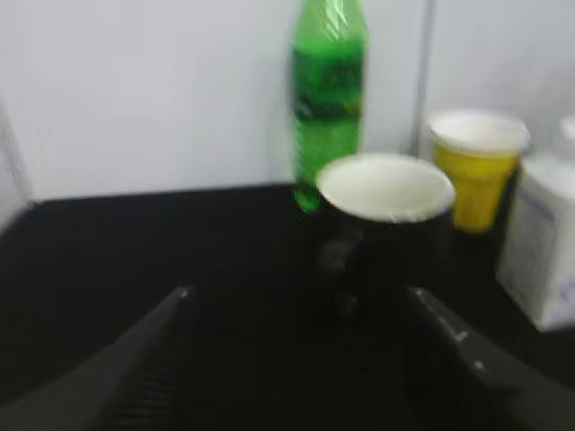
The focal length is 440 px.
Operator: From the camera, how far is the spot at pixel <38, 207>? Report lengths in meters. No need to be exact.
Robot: 0.43 meters.
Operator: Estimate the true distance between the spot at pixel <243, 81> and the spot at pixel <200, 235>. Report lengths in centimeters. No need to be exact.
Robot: 14 centimeters.
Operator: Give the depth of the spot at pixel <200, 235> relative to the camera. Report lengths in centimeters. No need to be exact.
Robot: 36 centimeters.
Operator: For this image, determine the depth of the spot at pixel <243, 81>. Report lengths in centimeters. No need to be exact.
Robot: 39 centimeters.
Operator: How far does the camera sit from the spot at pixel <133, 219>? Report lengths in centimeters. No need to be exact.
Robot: 39 centimeters.
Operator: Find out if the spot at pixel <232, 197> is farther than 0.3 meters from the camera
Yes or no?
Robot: Yes.
